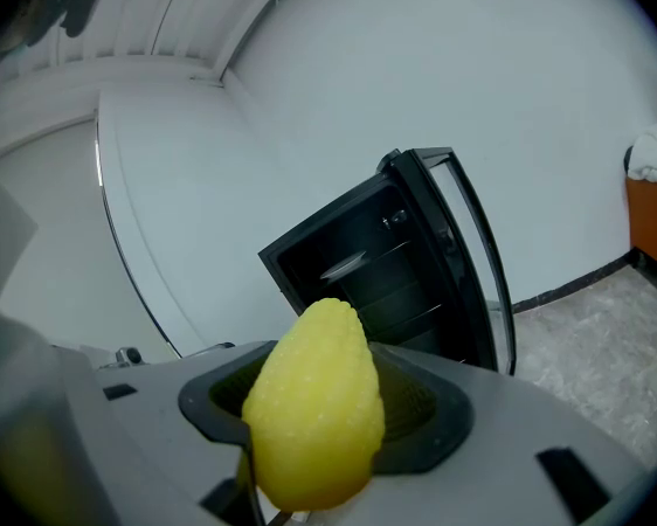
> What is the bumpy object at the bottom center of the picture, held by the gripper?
A yellow toy corn.
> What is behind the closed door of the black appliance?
Its door is actually open.
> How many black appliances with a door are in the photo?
There is one black appliance with a door.
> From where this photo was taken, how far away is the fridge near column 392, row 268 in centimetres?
67.2 centimetres
